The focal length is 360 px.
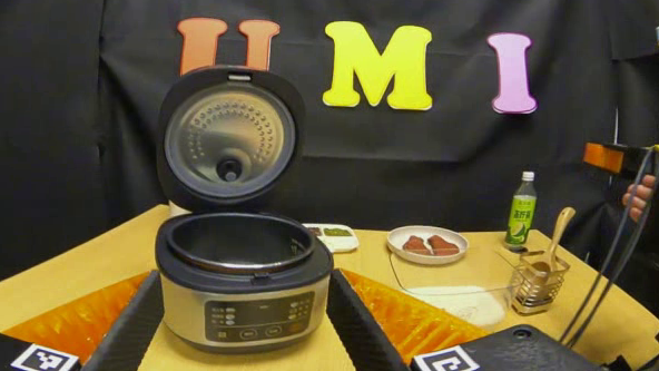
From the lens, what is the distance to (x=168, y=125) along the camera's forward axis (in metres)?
0.438

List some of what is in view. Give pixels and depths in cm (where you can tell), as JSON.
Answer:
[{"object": "wire chopstick holder", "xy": [535, 284]}, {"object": "open rice cooker", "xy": [242, 263]}, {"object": "green drink bottle", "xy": [520, 210], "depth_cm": 78.7}]

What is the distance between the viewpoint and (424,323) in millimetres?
121

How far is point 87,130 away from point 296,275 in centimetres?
92.3

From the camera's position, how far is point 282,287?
0.357m

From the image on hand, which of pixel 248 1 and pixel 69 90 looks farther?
pixel 248 1

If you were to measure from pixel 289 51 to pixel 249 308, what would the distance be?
89.3 centimetres

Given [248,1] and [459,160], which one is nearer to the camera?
[248,1]

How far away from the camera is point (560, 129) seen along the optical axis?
1040 millimetres

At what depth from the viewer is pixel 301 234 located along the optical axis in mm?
494

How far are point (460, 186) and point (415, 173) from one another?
16.7 cm

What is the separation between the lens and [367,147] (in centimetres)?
107.9

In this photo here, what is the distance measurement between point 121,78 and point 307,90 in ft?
1.933

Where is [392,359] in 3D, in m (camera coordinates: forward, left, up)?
(0.095, -0.021, -0.060)

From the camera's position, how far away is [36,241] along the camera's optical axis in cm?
78.4

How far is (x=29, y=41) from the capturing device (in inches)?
24.81

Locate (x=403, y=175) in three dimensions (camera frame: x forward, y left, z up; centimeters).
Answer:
(110.4, -23.4, 3.0)

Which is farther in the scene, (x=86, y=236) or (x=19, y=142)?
(x=86, y=236)
